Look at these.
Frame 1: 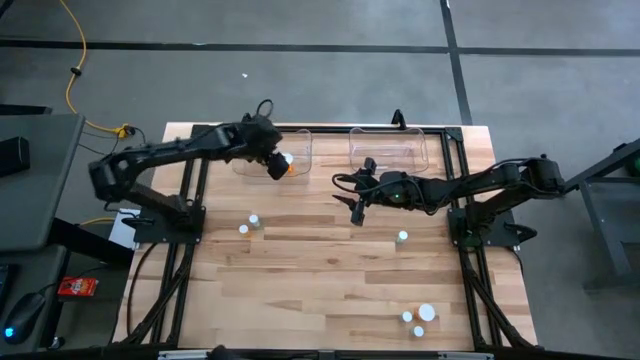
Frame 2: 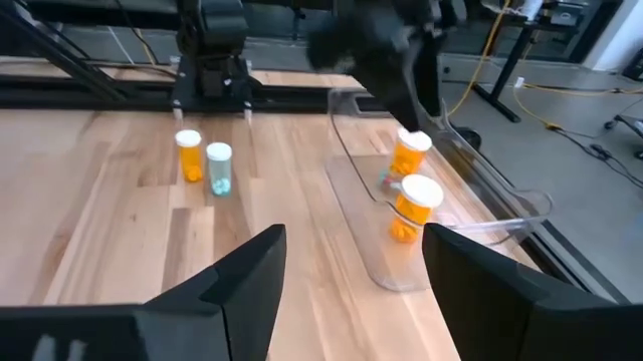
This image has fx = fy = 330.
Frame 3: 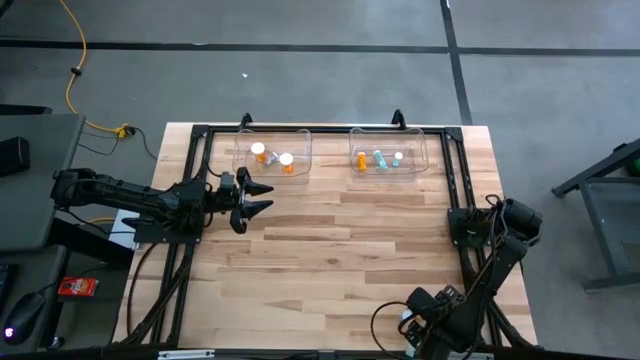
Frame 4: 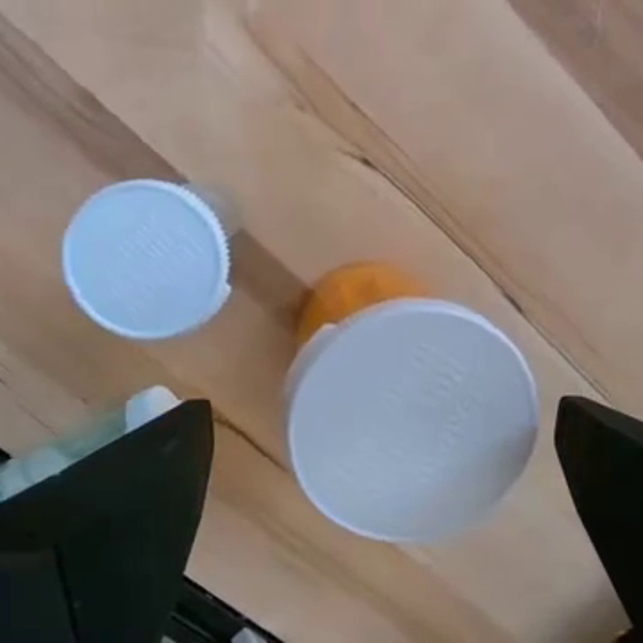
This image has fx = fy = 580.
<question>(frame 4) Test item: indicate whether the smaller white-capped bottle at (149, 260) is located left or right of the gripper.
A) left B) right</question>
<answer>A) left</answer>
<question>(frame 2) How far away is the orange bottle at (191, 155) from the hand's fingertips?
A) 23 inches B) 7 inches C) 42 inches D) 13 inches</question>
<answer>D) 13 inches</answer>
